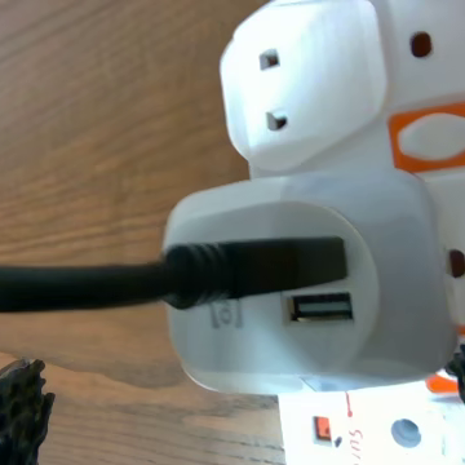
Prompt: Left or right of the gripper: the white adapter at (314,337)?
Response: Easy: right.

